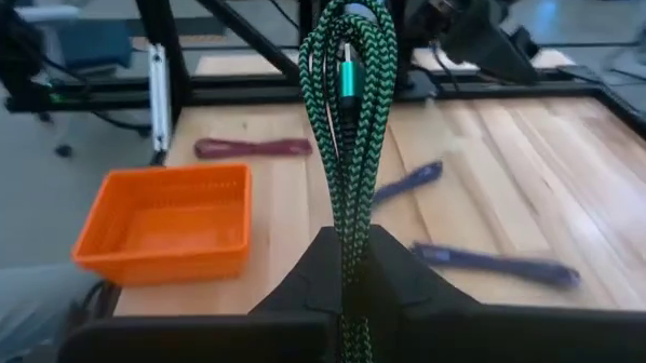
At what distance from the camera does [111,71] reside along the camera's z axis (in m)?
1.624

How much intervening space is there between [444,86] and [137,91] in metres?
0.532

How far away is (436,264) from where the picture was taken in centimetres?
37.9

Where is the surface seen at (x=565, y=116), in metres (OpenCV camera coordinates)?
(0.404, -0.109, 0.590)

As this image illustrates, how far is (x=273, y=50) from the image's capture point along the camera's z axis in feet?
1.739

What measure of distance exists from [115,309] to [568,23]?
13.285 ft

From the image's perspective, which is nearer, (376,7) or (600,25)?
(376,7)

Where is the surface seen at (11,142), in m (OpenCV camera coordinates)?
(-1.646, -0.208, 1.784)

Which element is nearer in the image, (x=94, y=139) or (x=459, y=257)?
(x=459, y=257)

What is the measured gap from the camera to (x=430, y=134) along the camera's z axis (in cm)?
54.6

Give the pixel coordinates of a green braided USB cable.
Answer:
(348, 82)

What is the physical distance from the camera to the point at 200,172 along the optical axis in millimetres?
380

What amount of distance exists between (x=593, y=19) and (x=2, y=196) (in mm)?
4558

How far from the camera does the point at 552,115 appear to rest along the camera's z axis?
1.943ft

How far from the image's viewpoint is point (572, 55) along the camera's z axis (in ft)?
8.958

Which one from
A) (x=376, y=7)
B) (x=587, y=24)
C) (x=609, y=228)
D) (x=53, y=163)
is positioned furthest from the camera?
(x=587, y=24)

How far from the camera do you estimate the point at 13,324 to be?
0.602 m

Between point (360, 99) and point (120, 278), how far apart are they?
12.76 inches
